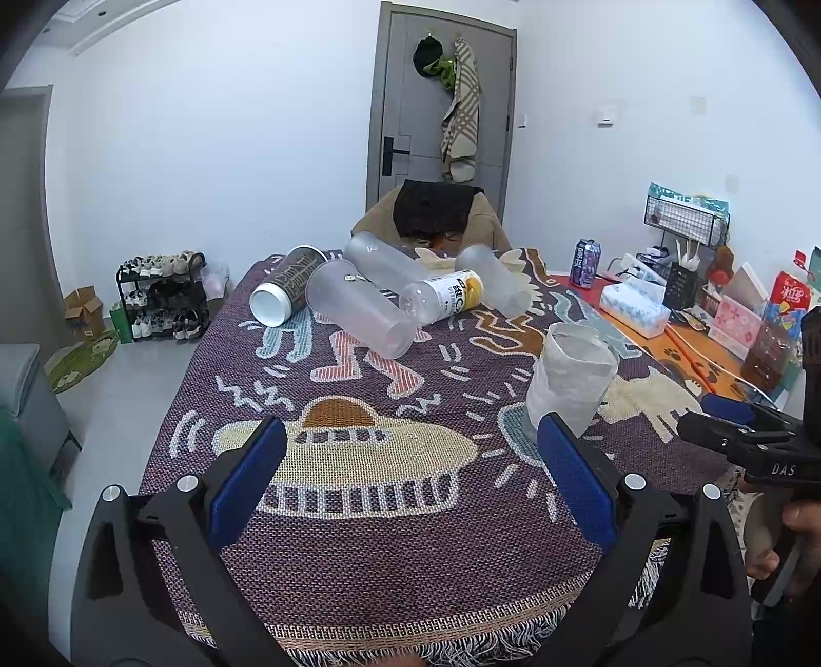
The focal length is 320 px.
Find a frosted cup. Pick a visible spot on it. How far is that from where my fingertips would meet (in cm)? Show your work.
Where the fingertips would meet: pixel (410, 411), depth ~ 13.1 cm
Frosted cup: pixel (337, 293), depth ~ 39.6 cm
Ahead = object depth - fingertip depth = 39.6 - 13.1 = 26.5 cm
Right of the fingertips ~ -9.3 cm
Down from the fingertips ~ -8.0 cm
Straight-line distance = sqrt(ahead**2 + right**2 + down**2) = sqrt(26.5**2 + (-9.3)**2 + (-8.0)**2) = 29.2 cm
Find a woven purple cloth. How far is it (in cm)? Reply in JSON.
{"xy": [409, 520], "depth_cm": 20.2}
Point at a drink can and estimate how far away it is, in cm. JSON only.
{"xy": [588, 251], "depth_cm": 64.6}
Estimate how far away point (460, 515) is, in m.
0.207
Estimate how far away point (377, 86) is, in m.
1.418
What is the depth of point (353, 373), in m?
0.352
